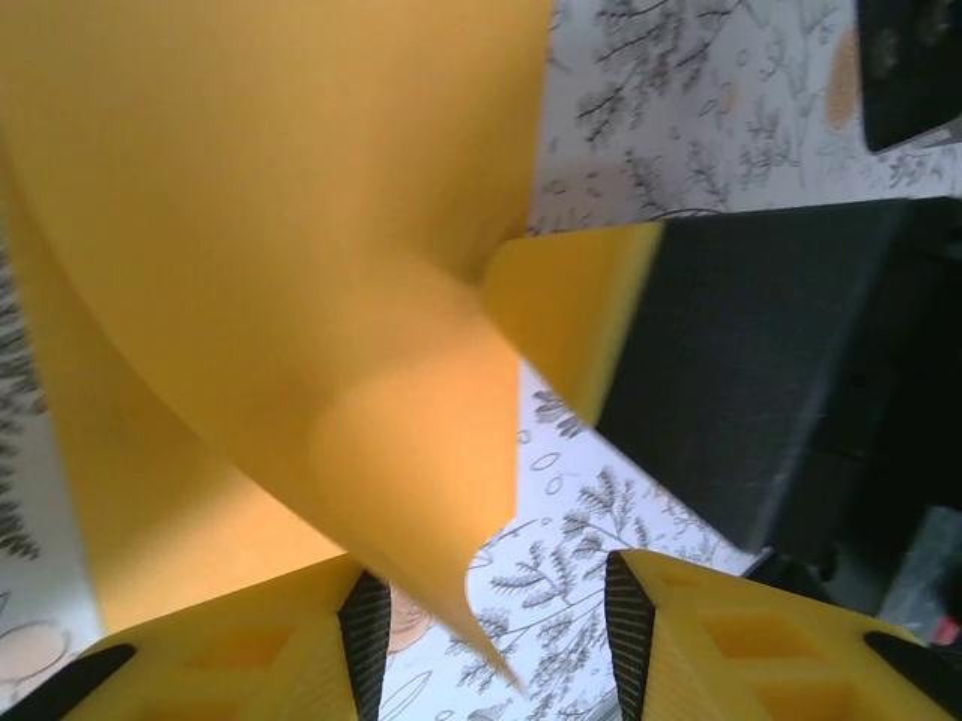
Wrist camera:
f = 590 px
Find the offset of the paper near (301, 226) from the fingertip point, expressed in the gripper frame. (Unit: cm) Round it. 3 centimetres left, 5 centimetres up and 3 centimetres forward
